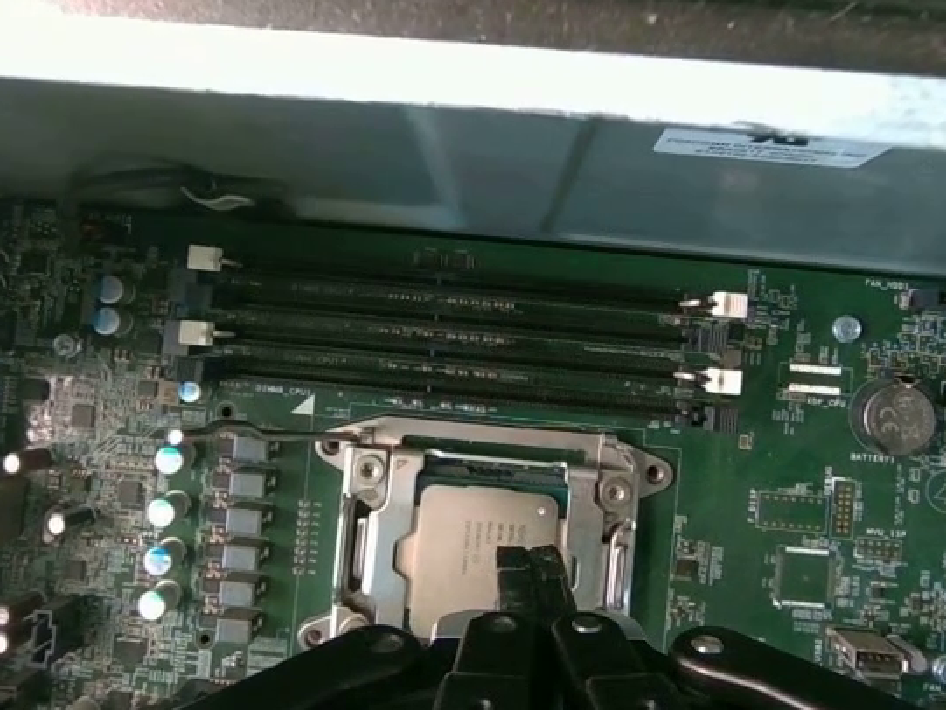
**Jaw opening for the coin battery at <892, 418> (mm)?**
about 23 mm

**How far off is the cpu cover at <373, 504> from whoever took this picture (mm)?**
about 196 mm

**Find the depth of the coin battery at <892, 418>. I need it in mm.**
about 192 mm

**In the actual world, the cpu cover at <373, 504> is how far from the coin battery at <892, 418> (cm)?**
about 14.8 cm

